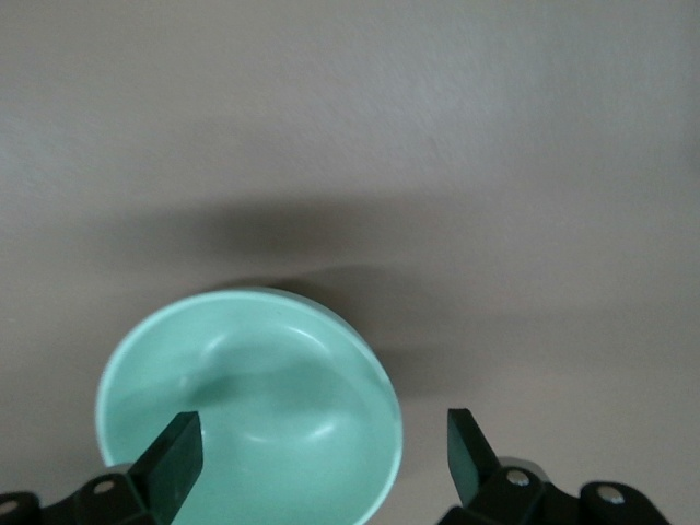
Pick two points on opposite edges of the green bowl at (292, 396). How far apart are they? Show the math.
Actual size ≈ 13.3 cm
Opposite edges: (96, 406), (398, 406)
Size in pixels = 398 − 96 = 302 px
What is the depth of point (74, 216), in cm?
20.7
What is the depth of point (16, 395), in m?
0.23
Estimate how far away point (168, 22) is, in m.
0.19
